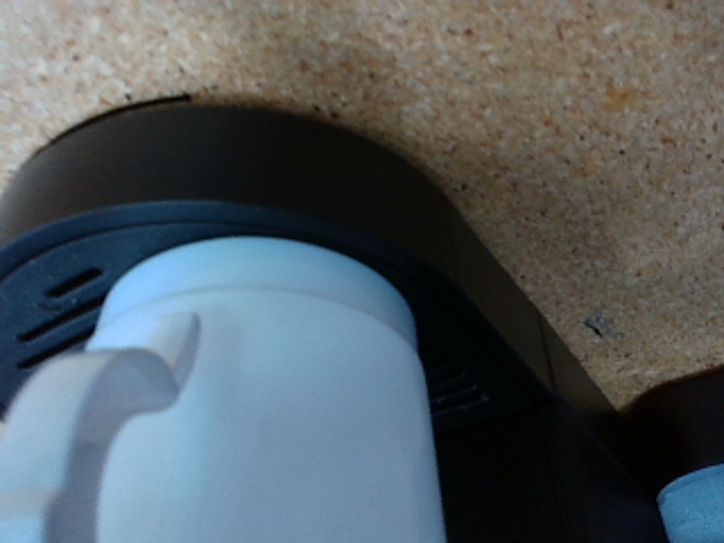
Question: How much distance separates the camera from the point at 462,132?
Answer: 5.7in

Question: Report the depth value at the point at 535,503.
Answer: 6.3in

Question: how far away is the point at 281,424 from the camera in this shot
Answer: 4.1in

